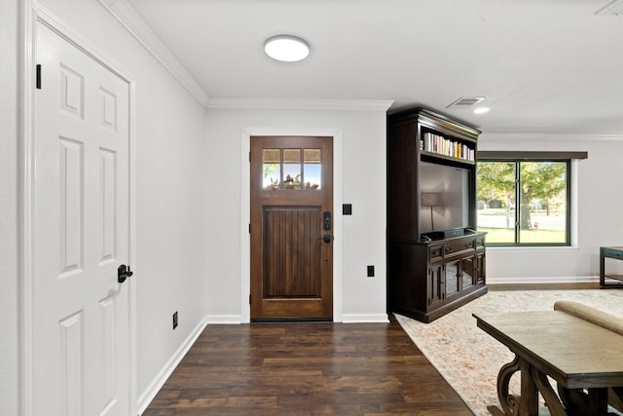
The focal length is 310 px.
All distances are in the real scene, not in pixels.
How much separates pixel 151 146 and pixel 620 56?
11.1 feet

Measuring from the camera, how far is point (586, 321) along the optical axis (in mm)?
1720

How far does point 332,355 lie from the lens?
2590mm

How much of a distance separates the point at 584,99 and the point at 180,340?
181 inches

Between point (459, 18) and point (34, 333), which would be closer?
point (34, 333)

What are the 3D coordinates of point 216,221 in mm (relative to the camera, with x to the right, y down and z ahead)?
(-1006, 144, 3262)

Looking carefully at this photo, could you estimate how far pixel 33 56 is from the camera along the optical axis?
112 centimetres

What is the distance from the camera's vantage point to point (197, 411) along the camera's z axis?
1.90m

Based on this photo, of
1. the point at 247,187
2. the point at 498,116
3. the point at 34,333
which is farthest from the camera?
the point at 498,116

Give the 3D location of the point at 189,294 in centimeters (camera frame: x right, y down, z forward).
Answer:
(-111, 79, 279)

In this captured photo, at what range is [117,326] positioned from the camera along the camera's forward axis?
65.8 inches

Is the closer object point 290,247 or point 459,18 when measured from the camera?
point 459,18

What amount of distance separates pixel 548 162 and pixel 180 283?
5.60 m

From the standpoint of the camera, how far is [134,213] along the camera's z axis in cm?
181

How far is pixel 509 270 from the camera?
4.84 m

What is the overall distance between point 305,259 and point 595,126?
457 centimetres

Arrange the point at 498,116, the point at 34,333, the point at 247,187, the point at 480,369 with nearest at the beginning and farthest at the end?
the point at 34,333, the point at 480,369, the point at 247,187, the point at 498,116

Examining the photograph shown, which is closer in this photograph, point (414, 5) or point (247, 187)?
point (414, 5)

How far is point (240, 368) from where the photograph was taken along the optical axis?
238 centimetres

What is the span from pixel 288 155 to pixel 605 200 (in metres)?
5.15

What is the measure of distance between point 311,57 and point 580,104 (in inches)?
125

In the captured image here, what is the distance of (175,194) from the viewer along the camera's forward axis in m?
2.46

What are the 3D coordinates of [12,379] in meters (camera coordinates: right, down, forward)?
(-1.04, 0.59, 1.07)
